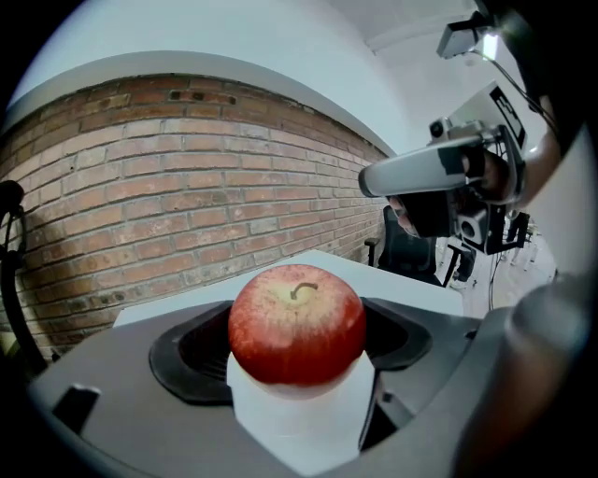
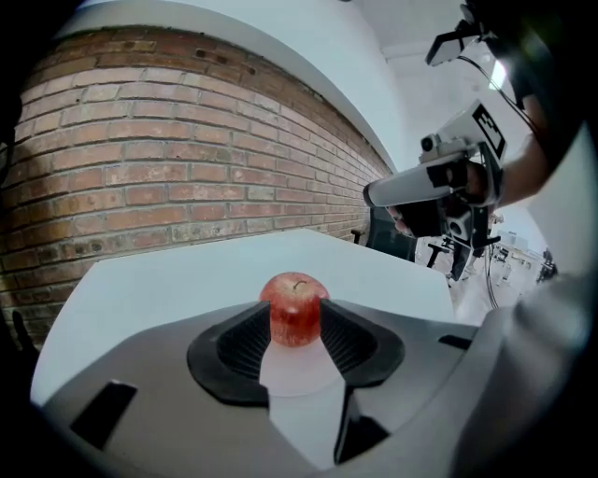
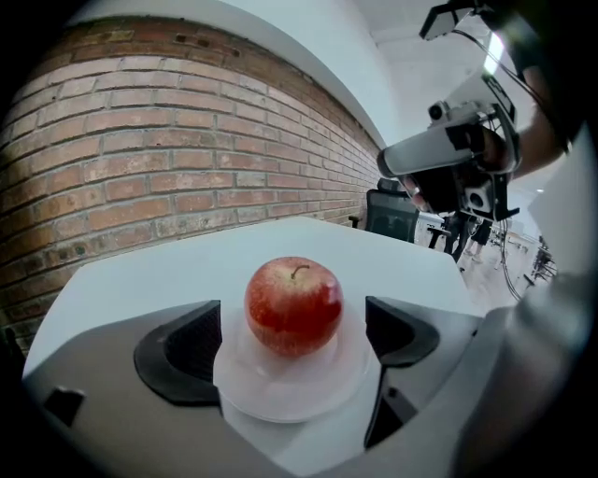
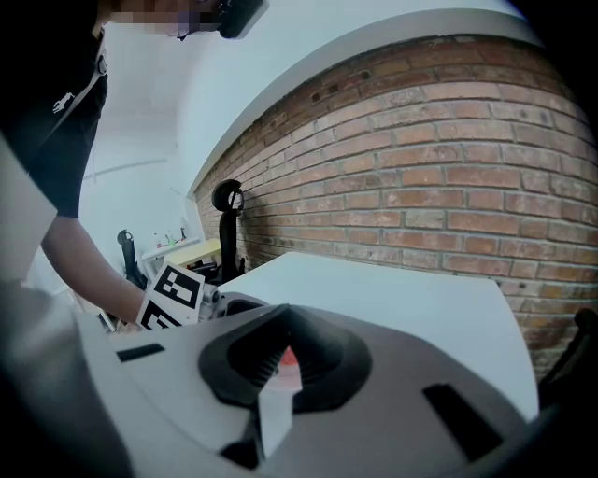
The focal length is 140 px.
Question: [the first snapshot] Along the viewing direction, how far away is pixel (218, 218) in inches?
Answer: 16

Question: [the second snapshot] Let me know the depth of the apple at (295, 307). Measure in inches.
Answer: 4

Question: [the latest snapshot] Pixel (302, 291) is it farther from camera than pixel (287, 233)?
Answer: No.

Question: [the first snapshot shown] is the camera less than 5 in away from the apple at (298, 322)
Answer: Yes.

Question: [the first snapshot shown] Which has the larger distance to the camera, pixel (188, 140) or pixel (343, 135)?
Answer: pixel (343, 135)

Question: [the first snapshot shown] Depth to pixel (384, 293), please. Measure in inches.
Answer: 13

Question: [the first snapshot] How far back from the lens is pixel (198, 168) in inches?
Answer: 13

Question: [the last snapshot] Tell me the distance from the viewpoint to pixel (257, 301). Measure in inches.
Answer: 10

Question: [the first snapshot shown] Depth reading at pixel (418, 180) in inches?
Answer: 3

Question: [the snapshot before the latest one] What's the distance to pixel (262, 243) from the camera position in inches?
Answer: 13

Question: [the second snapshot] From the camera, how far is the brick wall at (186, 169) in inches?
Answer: 12

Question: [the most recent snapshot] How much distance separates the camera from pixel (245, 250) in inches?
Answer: 42

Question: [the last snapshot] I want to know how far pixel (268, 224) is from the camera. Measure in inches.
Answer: 30

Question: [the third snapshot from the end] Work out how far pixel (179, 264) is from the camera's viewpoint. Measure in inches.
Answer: 10

